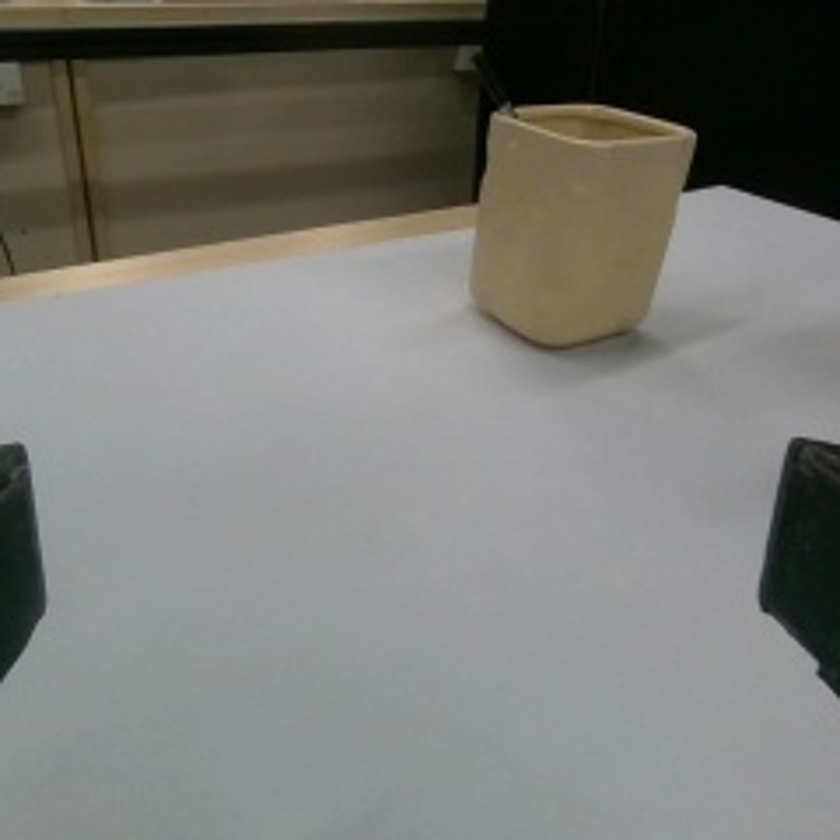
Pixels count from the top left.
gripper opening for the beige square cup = 9 cm.
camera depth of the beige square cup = 35 cm.
